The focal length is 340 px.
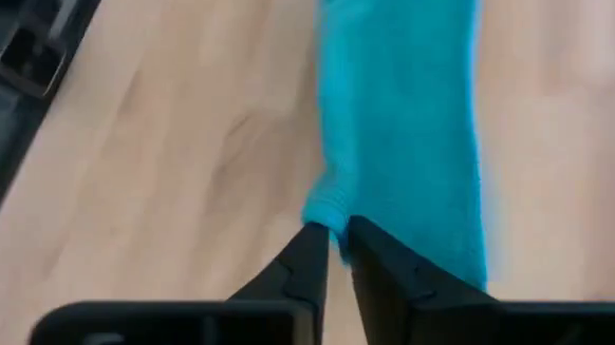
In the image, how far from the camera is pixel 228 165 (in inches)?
11.02

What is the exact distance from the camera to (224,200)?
27.2 centimetres

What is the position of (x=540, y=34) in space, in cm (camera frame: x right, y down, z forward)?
(22.4, -13.3, 32.3)

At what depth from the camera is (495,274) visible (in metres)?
0.26

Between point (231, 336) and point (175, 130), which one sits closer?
point (231, 336)

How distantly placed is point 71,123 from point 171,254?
0.464 ft

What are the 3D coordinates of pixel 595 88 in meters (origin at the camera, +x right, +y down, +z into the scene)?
(0.264, -0.077, 0.307)

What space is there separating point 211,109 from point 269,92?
5.2 cm

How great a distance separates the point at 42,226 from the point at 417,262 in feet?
0.97

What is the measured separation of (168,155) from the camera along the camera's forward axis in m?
0.28

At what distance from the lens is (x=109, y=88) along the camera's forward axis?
0.970ft

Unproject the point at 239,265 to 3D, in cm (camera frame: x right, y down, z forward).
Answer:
(-5.1, 7.0, 26.0)

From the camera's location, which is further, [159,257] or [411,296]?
[159,257]

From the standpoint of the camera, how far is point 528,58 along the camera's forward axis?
0.32 meters

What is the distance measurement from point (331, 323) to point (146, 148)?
7.89 inches

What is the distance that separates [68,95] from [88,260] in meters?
0.14

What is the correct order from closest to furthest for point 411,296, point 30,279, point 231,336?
1. point 231,336
2. point 411,296
3. point 30,279

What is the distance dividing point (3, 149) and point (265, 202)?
216 millimetres

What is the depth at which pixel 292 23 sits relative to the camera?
0.32m

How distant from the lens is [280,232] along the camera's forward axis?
26.7 cm

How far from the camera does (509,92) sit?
30.4 centimetres

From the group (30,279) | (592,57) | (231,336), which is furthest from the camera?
(592,57)

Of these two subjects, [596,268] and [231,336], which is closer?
[231,336]
